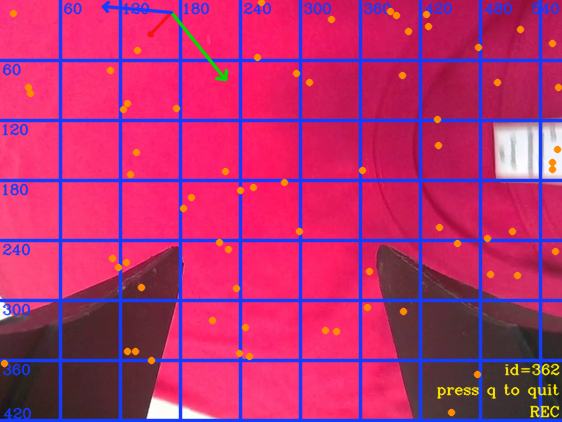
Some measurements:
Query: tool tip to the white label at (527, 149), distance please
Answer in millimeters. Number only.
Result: 127
